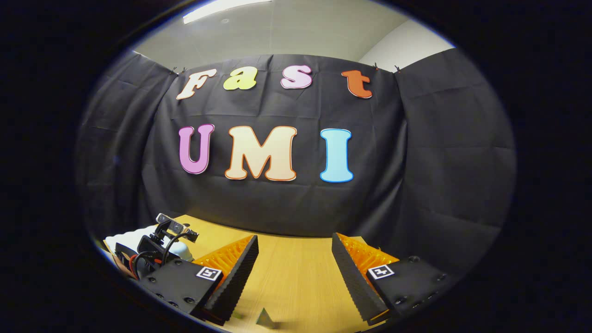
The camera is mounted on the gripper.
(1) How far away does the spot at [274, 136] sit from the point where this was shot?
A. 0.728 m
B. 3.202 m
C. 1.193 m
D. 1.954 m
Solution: A.
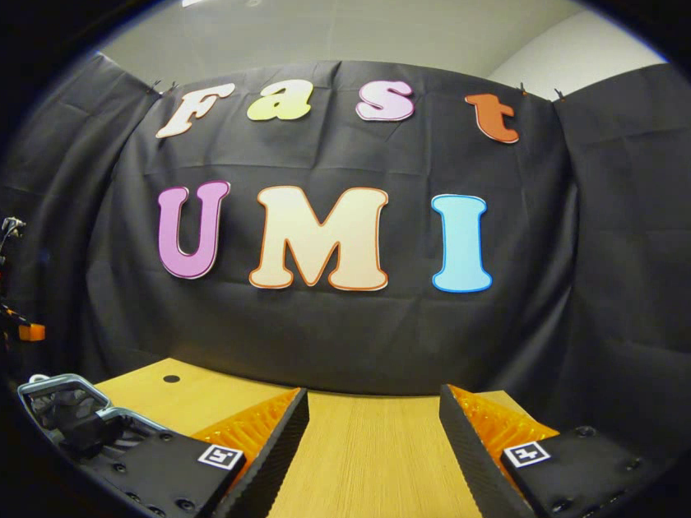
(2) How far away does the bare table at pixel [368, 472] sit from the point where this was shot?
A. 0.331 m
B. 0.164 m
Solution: A.
